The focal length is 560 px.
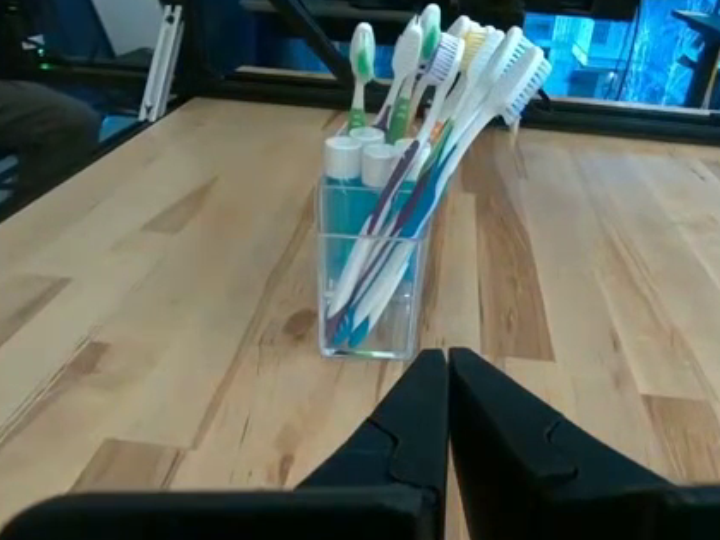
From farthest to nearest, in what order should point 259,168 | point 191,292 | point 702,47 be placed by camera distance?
point 702,47 → point 259,168 → point 191,292

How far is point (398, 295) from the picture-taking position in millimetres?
299

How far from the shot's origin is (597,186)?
53.4cm

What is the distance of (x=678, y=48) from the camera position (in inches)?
111.83

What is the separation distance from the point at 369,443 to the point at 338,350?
24.7 cm

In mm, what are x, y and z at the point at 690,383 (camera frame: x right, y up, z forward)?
(187, -64, 299)

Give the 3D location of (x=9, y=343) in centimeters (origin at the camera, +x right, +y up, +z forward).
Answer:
(-19.2, -4.1, 31.7)

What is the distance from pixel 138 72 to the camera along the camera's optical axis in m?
0.735

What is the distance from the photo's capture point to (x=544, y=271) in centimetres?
39.8

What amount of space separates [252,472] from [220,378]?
6.5cm

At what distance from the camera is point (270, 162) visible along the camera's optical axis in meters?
0.556

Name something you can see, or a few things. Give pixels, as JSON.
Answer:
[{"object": "clear holder", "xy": [407, 290]}]

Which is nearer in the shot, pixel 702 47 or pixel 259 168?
pixel 259 168

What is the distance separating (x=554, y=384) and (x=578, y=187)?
293mm

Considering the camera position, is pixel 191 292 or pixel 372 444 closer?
pixel 372 444

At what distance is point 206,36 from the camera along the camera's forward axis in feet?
2.306

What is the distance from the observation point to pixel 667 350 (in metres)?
0.324

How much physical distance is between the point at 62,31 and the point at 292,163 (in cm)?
45.9
